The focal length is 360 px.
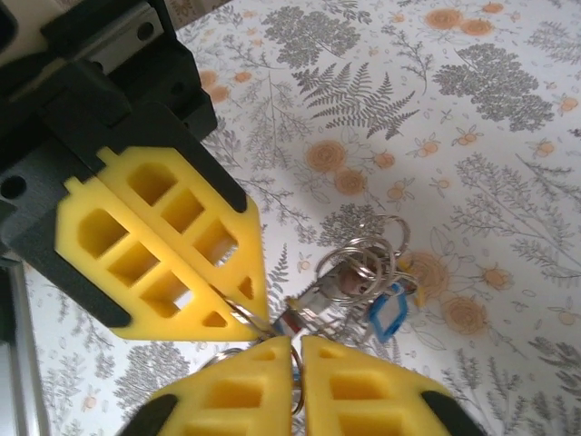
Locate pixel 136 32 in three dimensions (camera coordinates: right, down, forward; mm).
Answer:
(-50, -59, 112)

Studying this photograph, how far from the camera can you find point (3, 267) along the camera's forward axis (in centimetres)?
36.9

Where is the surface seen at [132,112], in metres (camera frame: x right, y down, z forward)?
(-0.044, -0.029, 0.096)

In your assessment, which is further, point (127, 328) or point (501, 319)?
point (501, 319)

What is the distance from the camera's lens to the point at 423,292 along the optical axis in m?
0.268

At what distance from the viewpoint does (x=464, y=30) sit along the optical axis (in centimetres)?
40.3

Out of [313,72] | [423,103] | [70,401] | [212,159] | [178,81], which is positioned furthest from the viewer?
[313,72]

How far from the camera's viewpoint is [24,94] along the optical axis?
9.3cm

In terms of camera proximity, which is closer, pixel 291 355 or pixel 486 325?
pixel 291 355

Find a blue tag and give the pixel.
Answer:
(385, 313)

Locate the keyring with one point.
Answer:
(363,263)

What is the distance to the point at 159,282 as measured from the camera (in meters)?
0.097

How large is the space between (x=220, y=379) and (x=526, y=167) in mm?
325

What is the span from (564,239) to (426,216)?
0.100 metres

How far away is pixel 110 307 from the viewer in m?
0.093

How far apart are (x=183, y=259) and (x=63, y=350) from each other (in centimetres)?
29.2

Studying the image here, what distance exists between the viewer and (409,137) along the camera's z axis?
0.343 metres

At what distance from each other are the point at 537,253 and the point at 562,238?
2.3cm

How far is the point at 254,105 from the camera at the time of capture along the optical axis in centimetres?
41.4
